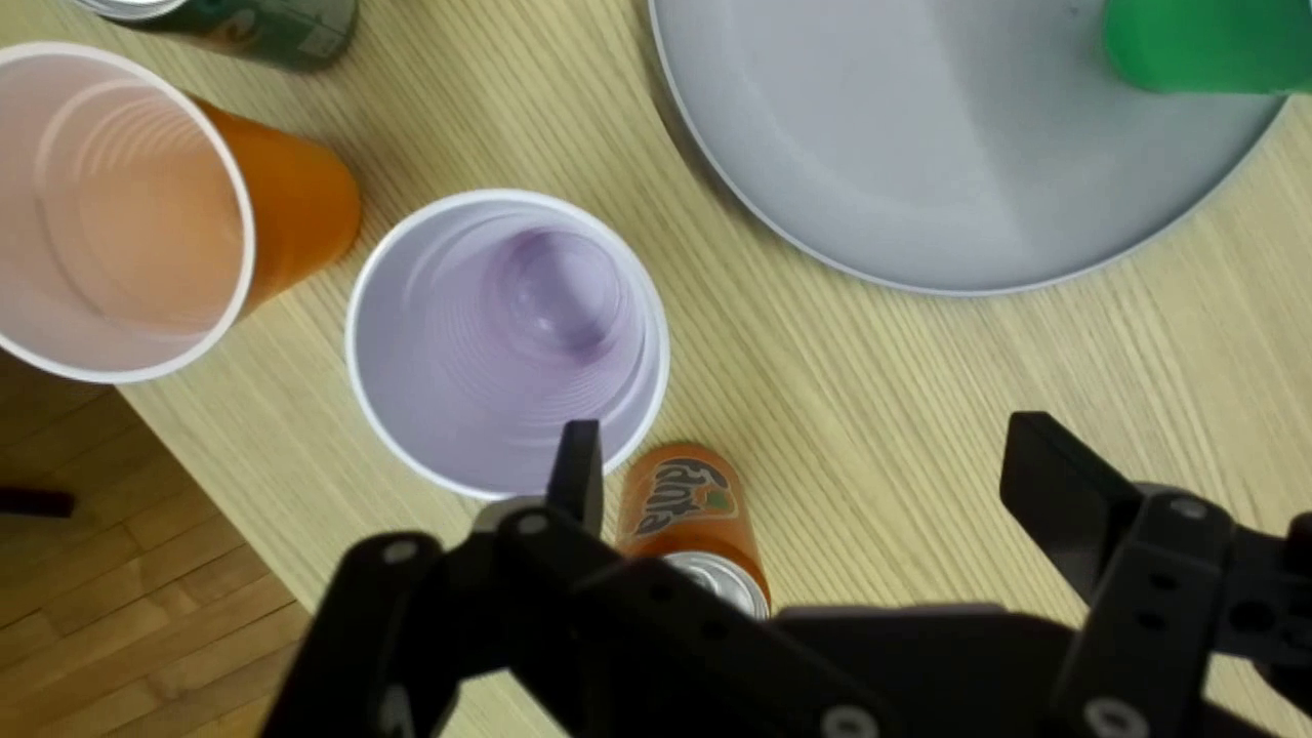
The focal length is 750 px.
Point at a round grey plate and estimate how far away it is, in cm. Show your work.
Position in the image: (870, 142)
Opposite edges: (699, 148), (1253, 148)
Size in pixels = 1253 - 699 = 554 px
True size ≈ 22.5 cm
Depth = focal length × true size / size in pixels = 750 × 22.5 / 554 = 30.5 cm
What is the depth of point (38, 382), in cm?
107.4
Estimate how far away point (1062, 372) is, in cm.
33.6
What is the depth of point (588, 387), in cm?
29.6
